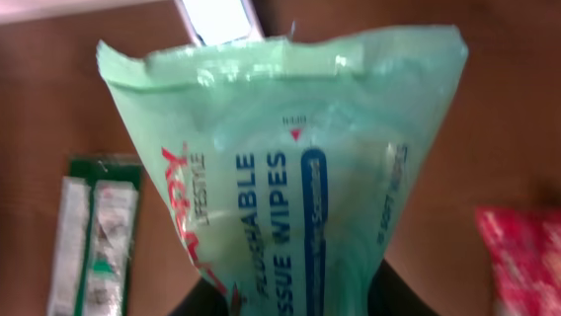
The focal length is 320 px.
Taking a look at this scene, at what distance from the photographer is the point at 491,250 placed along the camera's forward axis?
36.9 cm

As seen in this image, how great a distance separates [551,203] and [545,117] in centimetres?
10.3

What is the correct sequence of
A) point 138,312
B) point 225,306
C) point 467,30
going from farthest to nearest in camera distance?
point 138,312 > point 467,30 > point 225,306

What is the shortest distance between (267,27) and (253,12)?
7.1 centimetres

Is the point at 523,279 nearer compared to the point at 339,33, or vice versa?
the point at 523,279

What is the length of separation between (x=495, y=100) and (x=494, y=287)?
0.226 m

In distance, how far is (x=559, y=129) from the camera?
1.200ft

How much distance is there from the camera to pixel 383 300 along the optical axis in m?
0.062

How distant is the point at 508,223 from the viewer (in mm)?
365

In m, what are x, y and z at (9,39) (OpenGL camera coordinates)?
(-0.498, 0.219, -0.593)

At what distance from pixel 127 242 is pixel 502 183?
1.698ft

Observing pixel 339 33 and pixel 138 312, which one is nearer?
pixel 339 33

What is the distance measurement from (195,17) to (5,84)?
42.9 cm

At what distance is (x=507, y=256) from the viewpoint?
34.9 cm

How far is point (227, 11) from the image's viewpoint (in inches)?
15.72

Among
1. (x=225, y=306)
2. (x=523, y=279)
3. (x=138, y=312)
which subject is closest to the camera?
(x=225, y=306)

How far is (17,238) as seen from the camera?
1.815ft

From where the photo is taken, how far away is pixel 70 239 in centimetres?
51.3

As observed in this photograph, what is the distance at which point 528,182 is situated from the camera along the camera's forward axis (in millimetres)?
371

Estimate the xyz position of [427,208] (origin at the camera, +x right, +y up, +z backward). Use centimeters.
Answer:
(18.4, -6.4, -39.7)

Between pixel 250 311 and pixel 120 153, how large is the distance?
0.512 m

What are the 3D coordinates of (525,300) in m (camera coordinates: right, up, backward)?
(0.259, -0.151, -0.332)

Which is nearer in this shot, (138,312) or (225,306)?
(225,306)
